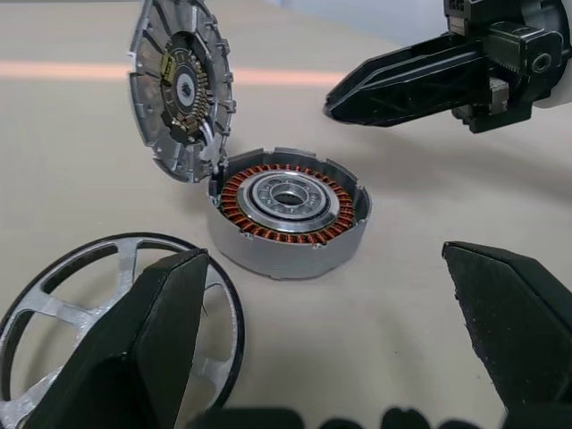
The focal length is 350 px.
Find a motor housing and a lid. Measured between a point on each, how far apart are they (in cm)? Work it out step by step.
Motor housing: pixel (286, 256), depth ≈ 16.8 cm
Lid: pixel (179, 85), depth ≈ 15.7 cm
Gap in the image plane ≈ 9.1 cm
Depth gap = 16.8 − 15.7 = 1.1 cm
Straight-line distance = √(gap in the image plane² + depth gap²) = √(9.1² + 1.1²) = 9.2 cm
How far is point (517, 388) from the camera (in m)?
0.072
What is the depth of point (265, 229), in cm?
17.2
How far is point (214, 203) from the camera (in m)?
0.180
